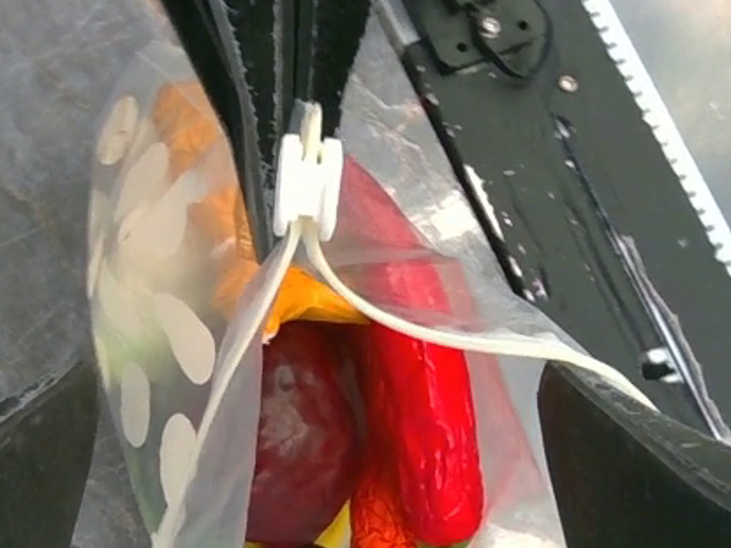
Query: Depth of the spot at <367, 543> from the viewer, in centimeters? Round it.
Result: 27 cm.
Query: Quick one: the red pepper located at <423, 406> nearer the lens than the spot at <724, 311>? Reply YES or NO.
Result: YES.
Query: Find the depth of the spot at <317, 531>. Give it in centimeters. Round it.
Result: 27 cm.
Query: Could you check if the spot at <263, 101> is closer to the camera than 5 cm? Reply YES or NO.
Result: NO.
